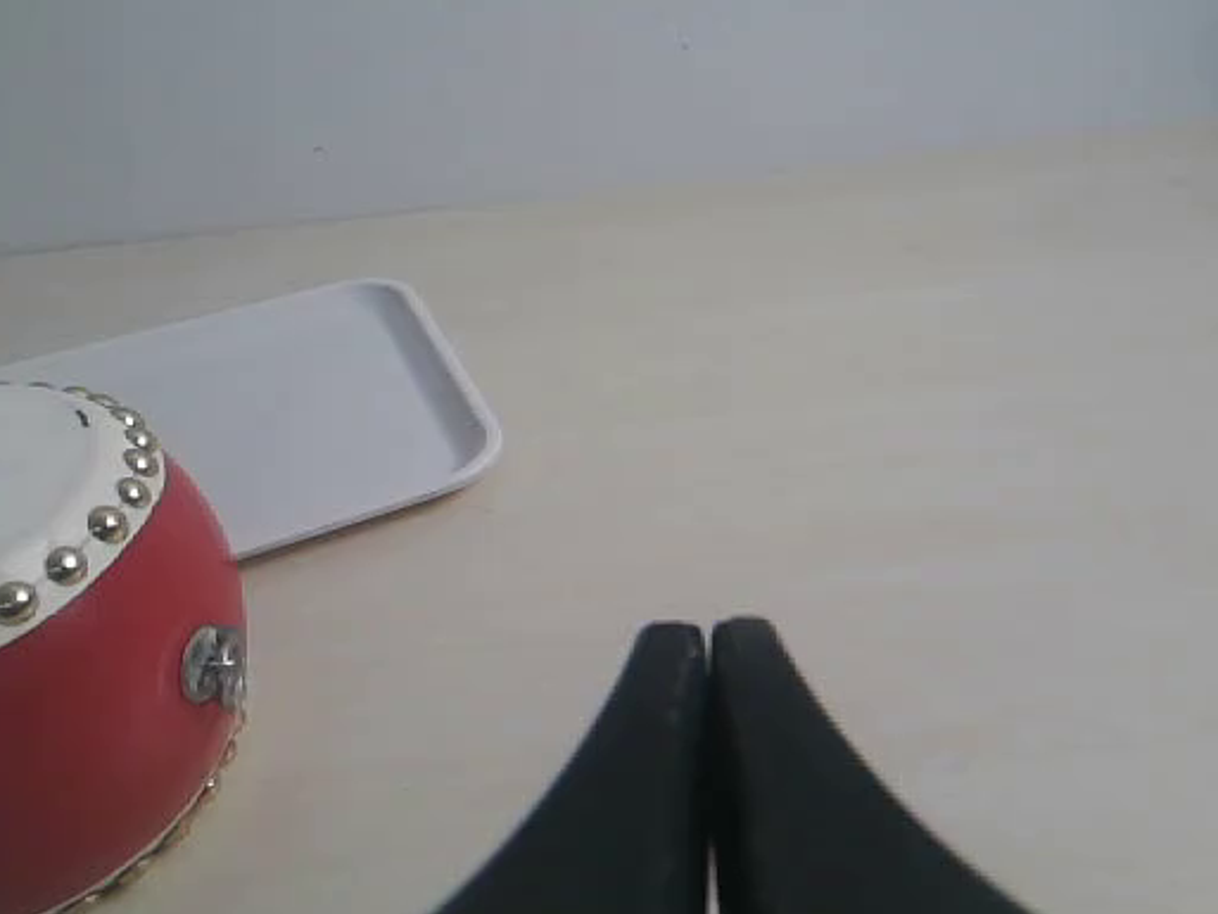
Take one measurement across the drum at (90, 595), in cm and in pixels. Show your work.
True size ≈ 13.1 cm
Edges: (90, 392), (90, 900)
Size in the image = 900 − 392 = 508 px
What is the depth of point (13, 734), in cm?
26.5
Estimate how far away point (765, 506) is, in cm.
43.4
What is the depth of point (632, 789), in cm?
8.5
